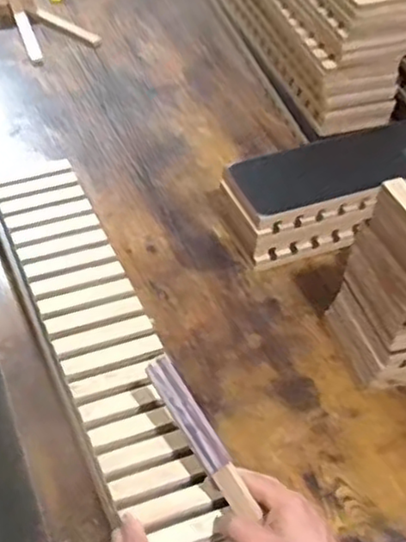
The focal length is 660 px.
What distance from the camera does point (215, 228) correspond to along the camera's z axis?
96.5 cm

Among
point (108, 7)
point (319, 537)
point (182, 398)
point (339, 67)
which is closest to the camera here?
point (319, 537)

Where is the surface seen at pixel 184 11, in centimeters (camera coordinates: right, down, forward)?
(-4.5, -50.9, 142.7)

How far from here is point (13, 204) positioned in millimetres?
886

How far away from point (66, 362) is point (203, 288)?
0.807ft

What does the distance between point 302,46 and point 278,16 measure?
100 millimetres

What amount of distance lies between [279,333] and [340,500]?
233mm

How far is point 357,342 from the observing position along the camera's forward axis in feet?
2.54

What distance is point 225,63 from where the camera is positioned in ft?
4.16

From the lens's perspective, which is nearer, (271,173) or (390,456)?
(390,456)

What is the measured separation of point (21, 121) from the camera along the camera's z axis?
3.679ft

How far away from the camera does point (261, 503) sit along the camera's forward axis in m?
0.55

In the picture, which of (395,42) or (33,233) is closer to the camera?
(33,233)

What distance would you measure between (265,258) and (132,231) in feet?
0.63

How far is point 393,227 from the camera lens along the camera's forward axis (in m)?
0.67

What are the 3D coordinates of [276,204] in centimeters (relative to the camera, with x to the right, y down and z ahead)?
(9.4, -8.3, 91.8)

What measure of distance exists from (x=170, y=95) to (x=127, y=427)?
72.3 cm

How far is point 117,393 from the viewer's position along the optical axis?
2.207 feet

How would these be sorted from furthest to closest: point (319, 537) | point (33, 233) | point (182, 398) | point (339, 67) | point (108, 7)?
point (108, 7) → point (339, 67) → point (33, 233) → point (182, 398) → point (319, 537)

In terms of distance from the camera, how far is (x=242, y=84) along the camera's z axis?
1.21m

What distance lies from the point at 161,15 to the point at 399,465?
1038 millimetres

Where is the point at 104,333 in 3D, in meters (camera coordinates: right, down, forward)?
(-0.112, 0.071, 0.743)

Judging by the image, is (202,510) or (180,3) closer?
(202,510)
